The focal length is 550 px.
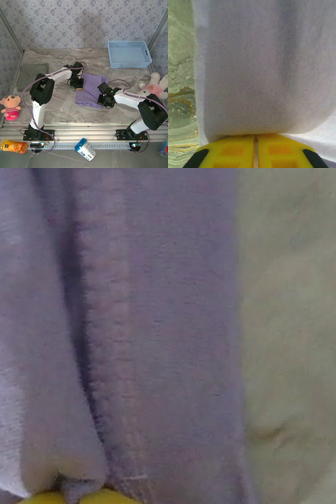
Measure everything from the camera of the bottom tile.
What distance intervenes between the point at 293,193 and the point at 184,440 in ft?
0.129

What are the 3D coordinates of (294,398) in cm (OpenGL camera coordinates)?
(1.9, -0.9, -8.8)

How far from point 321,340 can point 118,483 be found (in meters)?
0.037

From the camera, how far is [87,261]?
7.8 cm

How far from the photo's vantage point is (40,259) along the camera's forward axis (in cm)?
7.7

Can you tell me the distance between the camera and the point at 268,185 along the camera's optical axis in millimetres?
78

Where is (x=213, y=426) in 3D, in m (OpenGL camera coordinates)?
(0.007, -0.014, -0.087)

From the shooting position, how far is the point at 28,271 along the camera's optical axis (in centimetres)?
7.7

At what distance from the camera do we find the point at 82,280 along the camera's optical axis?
79mm

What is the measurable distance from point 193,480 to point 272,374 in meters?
0.020

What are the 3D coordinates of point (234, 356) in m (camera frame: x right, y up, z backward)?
(0.010, -0.003, -0.085)

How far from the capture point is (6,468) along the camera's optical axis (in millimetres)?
83

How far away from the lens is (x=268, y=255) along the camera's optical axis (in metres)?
0.081

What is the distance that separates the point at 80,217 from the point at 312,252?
33 mm

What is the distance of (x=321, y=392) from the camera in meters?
0.088

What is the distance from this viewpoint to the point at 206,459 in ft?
0.288

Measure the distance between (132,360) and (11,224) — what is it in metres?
0.027

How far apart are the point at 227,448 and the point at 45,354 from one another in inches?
1.25
